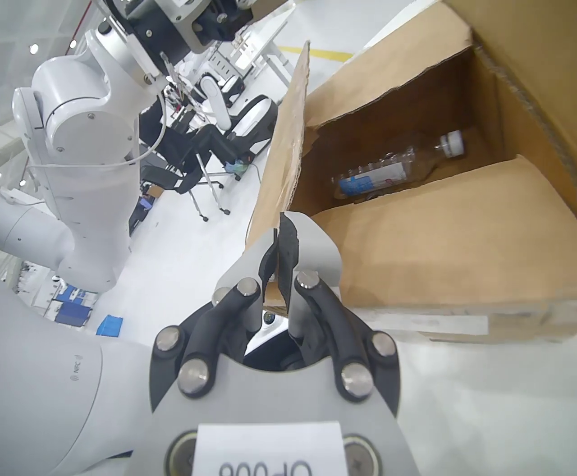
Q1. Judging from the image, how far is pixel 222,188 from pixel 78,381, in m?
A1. Around 2.426 m

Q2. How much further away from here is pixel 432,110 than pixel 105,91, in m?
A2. Around 0.056 m

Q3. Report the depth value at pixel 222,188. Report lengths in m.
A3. Around 2.564 m

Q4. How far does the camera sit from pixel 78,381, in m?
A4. Around 0.282 m

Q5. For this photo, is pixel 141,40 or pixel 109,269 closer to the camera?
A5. Pixel 141,40

